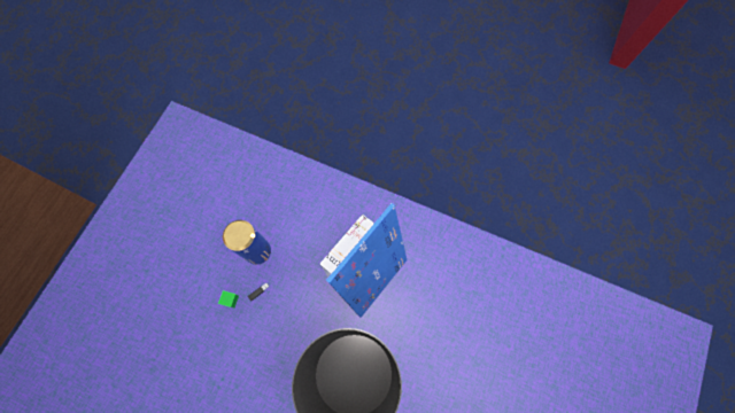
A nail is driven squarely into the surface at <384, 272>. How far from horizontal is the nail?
roughly 11°

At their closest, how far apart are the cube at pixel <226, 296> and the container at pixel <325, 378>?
roughly 18.3 cm

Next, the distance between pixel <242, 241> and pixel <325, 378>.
roughly 28.3 cm

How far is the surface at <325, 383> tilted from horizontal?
roughly 0°

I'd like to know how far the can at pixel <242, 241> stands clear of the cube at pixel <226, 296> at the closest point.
roughly 6.2 cm

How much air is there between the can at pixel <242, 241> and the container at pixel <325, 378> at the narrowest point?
roughly 19.6 cm

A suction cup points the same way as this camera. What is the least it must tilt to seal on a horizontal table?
roughly 18°

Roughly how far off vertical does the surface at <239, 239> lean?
roughly 90°

